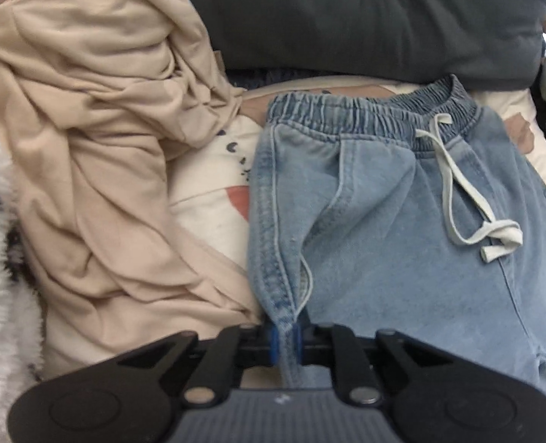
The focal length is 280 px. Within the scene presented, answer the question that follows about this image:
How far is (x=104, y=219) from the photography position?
12.1cm

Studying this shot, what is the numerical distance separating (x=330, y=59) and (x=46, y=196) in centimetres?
28.4

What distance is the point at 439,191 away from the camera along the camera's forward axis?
0.730 feet

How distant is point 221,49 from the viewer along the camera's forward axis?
21.4 centimetres

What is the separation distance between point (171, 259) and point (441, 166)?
245 millimetres

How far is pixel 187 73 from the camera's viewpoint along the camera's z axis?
16.6cm

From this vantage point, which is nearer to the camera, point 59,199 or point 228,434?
point 228,434

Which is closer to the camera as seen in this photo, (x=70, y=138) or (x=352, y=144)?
(x=70, y=138)

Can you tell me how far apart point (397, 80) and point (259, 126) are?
0.228 metres

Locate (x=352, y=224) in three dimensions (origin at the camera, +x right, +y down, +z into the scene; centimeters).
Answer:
(5.2, 0.2, 17.6)

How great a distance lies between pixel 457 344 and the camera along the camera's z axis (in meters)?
0.172

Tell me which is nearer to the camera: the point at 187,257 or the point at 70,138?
the point at 70,138

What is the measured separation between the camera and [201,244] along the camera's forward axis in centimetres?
16.4

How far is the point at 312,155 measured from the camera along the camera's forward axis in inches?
7.22

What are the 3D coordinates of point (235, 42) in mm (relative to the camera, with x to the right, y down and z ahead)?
(-34, -162, 211)

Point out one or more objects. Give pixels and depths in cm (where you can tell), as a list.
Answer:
- dark grey cloth (361, 24): 21.9 cm
- white fluffy blanket (0, 282)
- crumpled beige garment (94, 149): 11.6 cm
- white drawstring (460, 190): 22.6 cm

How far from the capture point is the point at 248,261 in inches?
5.77

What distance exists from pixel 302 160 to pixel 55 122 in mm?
150
